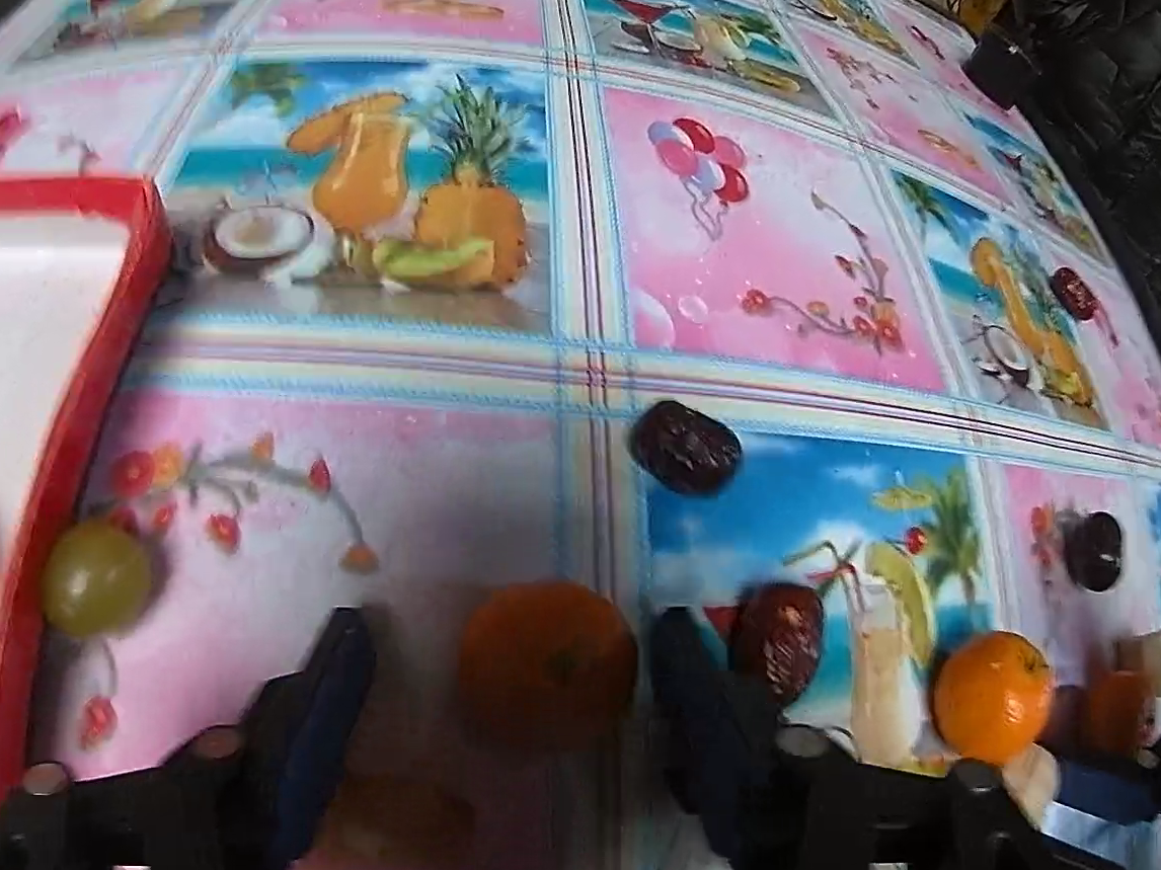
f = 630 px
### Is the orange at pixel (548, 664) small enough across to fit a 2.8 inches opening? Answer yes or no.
Yes.

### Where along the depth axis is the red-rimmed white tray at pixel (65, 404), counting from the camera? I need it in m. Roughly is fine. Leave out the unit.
0.10

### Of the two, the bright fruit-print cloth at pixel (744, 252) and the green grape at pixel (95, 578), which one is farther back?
bright fruit-print cloth

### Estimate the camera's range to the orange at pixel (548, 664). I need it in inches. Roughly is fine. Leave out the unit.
4

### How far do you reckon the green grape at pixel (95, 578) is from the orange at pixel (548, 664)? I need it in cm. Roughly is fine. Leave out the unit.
9

